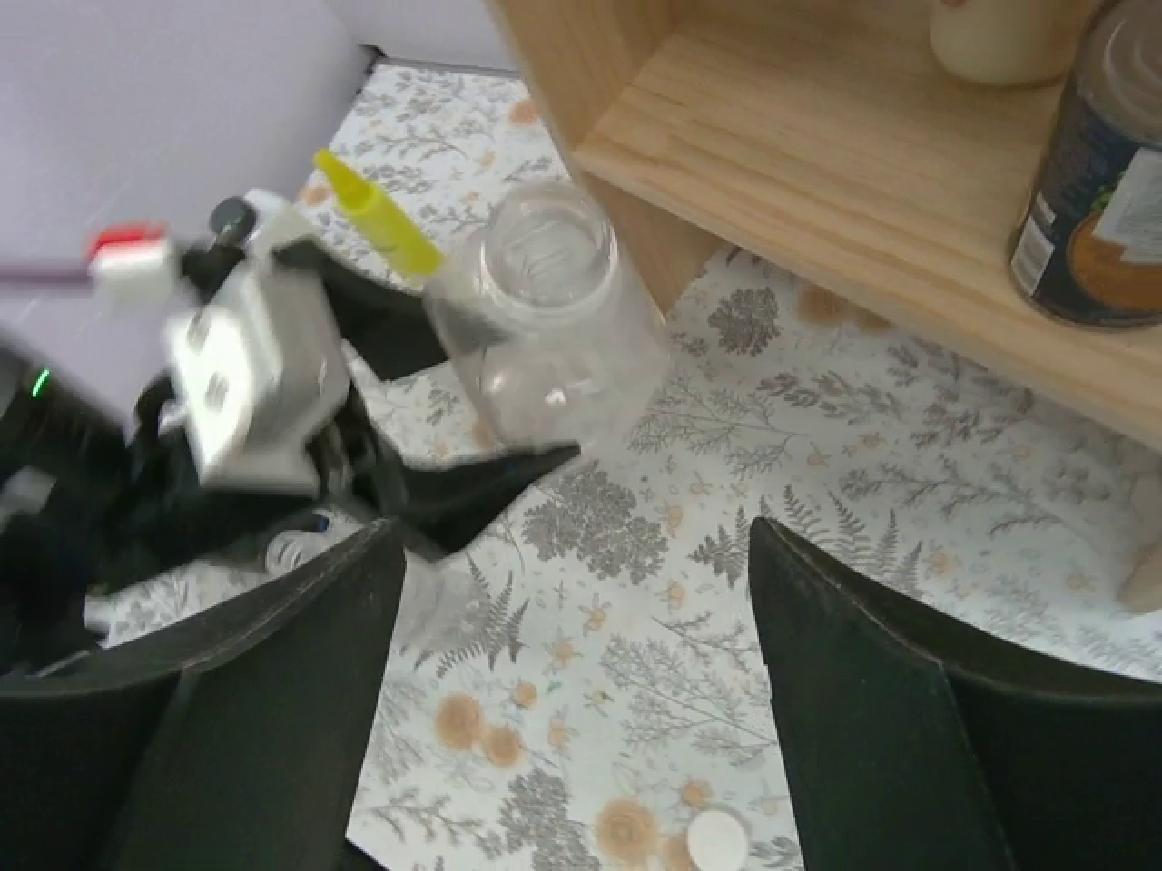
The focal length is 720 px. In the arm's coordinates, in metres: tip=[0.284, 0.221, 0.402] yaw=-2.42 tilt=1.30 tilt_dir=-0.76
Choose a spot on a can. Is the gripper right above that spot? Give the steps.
Can: pixel (1086, 240)
Spot straight below the gripper: (758, 690)
Gap right in the picture ≈ 0.152 m
Gap up in the picture ≈ 0.122 m
Picture right, in the arm's axes = (cos(yaw), sin(yaw)) = (cos(-2.42), sin(-2.42)) = (-0.751, -0.661)
Picture up, in the arm's axes = (-sin(yaw), cos(yaw)) = (0.661, -0.751)
Move = gap right * picture right + gap up * picture up = 0.152 * (-0.751, -0.661) + 0.122 * (0.661, -0.751) = (-0.034, -0.192) m
New position = tip + move = (0.284, 0.221) + (-0.034, -0.192) = (0.250, 0.029) m
Distance to move = sqrt((-0.034)^2 + (-0.192)^2) = 0.195 m
Lined up (within 0.02 m)? 0.195 >= 0.02, so no
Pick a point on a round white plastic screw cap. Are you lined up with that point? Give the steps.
Round white plastic screw cap: pixel (716, 835)
Spot straight below the gripper: (758, 690)
Gap right in the picture ≈ -0.035 m
Gap up in the picture ≈ -0.089 m
Picture right, in the arm's axes = (cos(yaw), sin(yaw)) = (cos(-2.42), sin(-2.42)) = (-0.751, -0.661)
Picture up, in the arm's axes = (-sin(yaw), cos(yaw)) = (0.661, -0.751)
Move = gap right * picture right + gap up * picture up = -0.035 * (-0.751, -0.661) + (-0.089) * (0.661, -0.751) = (-0.033, 0.090) m
New position = tip + move = (0.284, 0.221) + (-0.033, 0.090) = (0.251, 0.311) m
Distance to move = sqrt((-0.033)^2 + 0.090^2) = 0.096 m
Lined up (within 0.02 m)? 0.096 >= 0.02, so no
